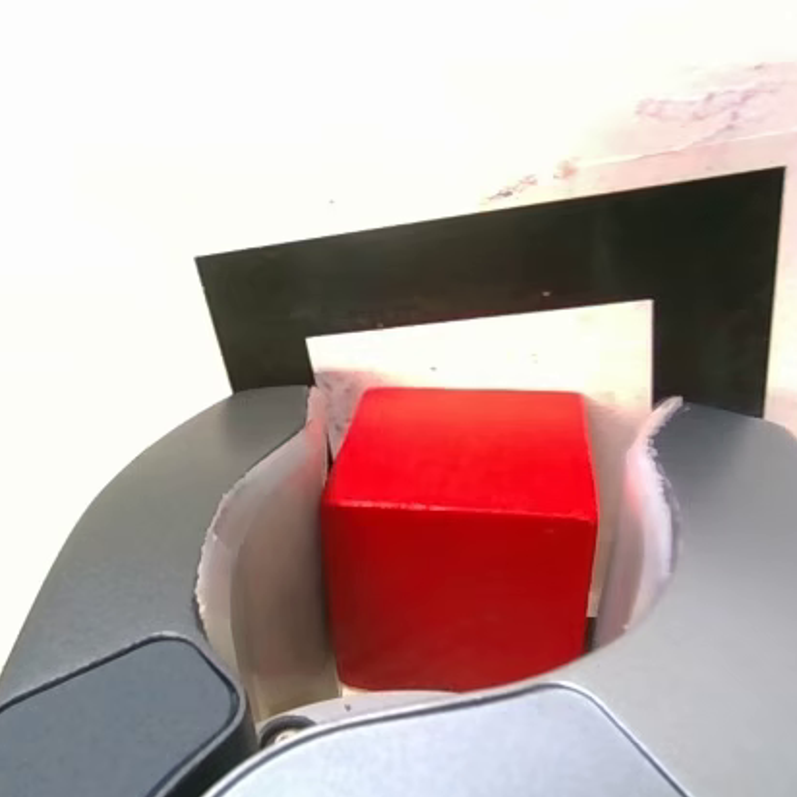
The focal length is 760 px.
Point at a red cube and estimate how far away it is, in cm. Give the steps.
Pixel: (459, 534)
Edges: (321, 537), (593, 542)
Span in pixels = √((593 - 321)² + (542 - 537)²) = 272 px
Physical span ≈ 3.9 cm
Distance = focal length · physical span / span in pixels = 760 · 3.9 / 272 = 10.9 cm
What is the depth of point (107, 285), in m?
0.150
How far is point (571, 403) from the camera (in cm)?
13.2
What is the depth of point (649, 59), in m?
0.108
